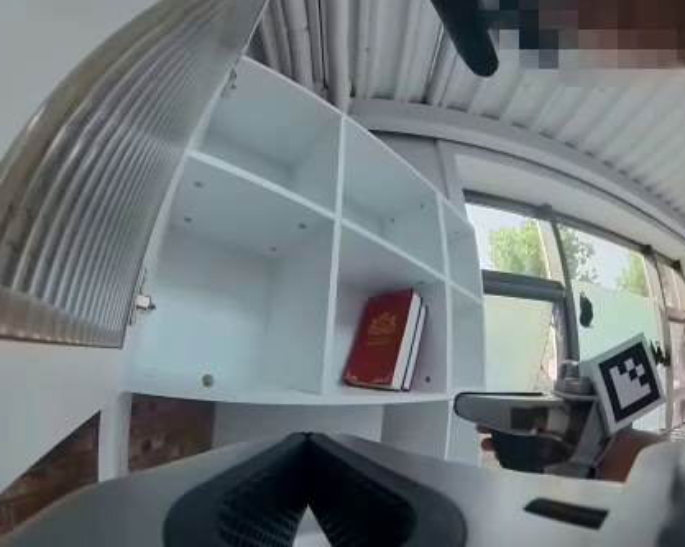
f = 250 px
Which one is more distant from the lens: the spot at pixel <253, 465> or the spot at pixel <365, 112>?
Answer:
The spot at pixel <365, 112>
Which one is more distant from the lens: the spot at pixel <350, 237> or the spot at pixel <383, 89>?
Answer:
The spot at pixel <383, 89>
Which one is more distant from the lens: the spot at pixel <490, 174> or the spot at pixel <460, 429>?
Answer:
The spot at pixel <490, 174>
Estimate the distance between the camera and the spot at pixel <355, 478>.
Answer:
Roughly 0.067 metres
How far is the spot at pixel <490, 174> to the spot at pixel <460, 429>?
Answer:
Roughly 1.614 metres
